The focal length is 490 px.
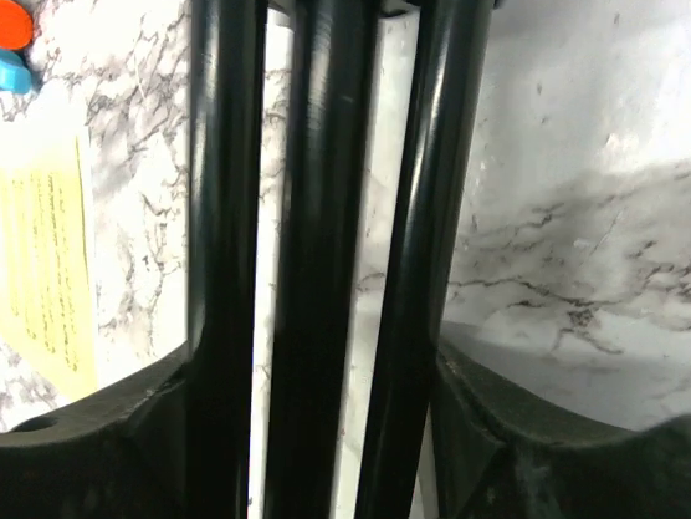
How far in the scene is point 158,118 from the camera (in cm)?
24.6

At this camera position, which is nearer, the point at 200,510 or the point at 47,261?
the point at 200,510

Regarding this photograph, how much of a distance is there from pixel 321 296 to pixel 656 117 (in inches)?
3.23

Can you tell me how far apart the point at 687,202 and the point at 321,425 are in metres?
0.094

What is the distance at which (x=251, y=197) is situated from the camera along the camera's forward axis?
9.9 centimetres

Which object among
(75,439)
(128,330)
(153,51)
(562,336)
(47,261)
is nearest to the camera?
(75,439)

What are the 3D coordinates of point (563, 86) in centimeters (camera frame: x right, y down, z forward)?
(5.2, -4.1, 11.6)

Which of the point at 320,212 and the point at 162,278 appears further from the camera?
the point at 162,278

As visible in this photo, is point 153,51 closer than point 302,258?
No

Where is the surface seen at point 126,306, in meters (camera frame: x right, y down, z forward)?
(-0.135, 0.029, 0.298)

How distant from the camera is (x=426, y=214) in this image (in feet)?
0.348

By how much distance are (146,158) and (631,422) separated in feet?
0.806

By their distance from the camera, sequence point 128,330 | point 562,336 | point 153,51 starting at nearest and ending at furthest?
point 562,336
point 153,51
point 128,330

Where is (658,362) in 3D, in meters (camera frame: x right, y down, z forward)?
(0.070, 0.023, 0.108)

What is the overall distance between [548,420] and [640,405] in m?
0.053

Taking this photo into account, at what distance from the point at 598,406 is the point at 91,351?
0.339m

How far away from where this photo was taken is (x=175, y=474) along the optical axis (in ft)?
0.304

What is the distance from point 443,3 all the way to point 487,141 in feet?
0.135

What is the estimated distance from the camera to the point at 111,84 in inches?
10.98

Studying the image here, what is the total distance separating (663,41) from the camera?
10.2 centimetres

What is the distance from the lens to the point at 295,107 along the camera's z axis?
0.105 meters

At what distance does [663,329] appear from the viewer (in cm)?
10.7

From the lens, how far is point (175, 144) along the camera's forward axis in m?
0.237
